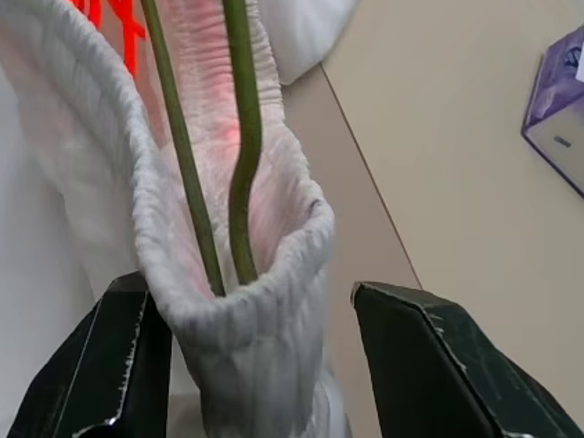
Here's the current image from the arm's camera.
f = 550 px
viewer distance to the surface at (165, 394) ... 74 mm
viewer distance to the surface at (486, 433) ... 62 mm
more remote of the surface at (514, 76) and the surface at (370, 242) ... the surface at (514, 76)
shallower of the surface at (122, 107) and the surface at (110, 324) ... the surface at (110, 324)
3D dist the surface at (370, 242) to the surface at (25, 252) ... 185 mm
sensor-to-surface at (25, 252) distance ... 198 mm
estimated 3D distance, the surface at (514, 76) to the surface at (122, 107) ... 456 mm
